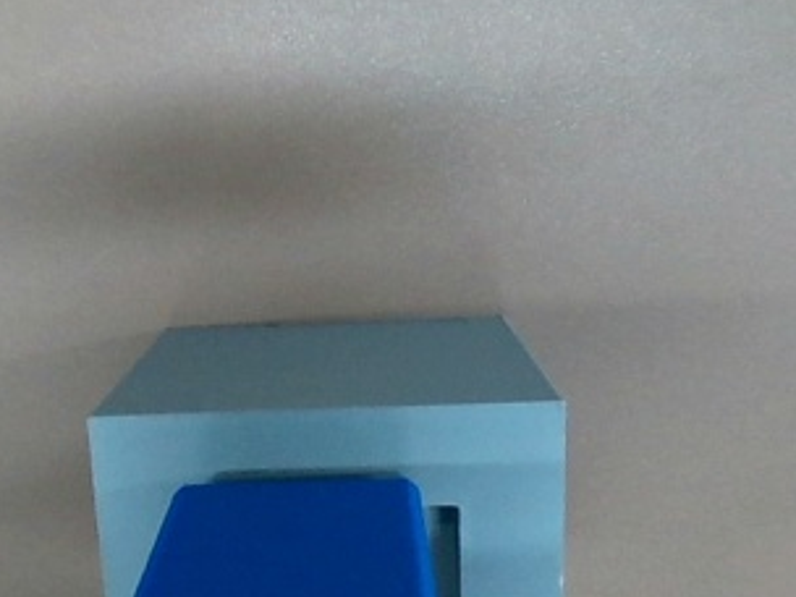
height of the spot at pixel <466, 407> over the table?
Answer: 8.2 cm
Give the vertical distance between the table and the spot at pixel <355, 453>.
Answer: 8.2 cm
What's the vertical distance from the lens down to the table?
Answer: 26.6 cm
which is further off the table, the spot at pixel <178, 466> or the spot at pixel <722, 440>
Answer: the spot at pixel <178, 466>
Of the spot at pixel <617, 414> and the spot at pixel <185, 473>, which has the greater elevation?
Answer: the spot at pixel <185, 473>
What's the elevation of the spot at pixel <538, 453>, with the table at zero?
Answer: 8.2 cm
